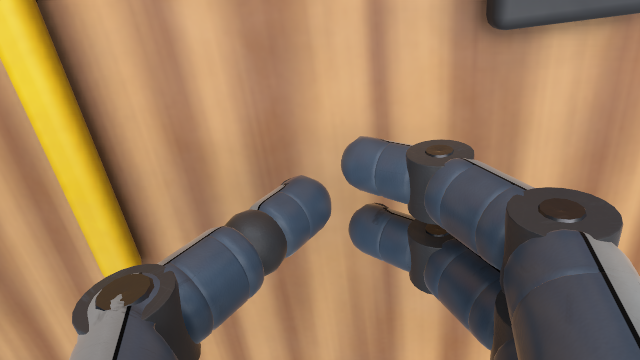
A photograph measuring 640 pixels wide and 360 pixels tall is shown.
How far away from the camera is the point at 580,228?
0.066 m

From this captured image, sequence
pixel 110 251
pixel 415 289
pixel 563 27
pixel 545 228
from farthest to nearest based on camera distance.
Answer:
pixel 415 289, pixel 110 251, pixel 563 27, pixel 545 228

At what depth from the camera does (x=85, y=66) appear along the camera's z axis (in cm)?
19.9

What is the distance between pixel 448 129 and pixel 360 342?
15.8 cm

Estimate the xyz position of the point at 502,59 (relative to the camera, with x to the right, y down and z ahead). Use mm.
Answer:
(85, -56, 192)

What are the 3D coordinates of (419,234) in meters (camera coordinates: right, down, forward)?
(0.027, 0.015, 0.110)

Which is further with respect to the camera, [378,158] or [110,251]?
[110,251]

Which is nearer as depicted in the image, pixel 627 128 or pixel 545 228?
pixel 545 228

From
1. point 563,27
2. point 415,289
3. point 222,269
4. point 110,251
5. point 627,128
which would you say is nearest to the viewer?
point 222,269

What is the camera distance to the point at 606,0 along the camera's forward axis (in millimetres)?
163

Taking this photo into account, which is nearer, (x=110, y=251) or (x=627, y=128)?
(x=627, y=128)

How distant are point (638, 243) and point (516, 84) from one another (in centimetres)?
12.8

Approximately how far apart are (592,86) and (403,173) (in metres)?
0.151

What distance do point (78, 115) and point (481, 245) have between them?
0.646 feet

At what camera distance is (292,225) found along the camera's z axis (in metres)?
0.109

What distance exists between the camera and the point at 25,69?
18.2 centimetres

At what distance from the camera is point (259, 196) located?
22.9 centimetres

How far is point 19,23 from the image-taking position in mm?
174

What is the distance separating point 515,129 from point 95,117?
213 millimetres

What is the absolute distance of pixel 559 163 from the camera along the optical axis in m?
0.215

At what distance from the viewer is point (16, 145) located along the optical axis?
219mm

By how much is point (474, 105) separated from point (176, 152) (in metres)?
0.154

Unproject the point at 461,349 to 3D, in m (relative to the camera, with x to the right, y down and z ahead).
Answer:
(0.096, 0.115, 0.280)
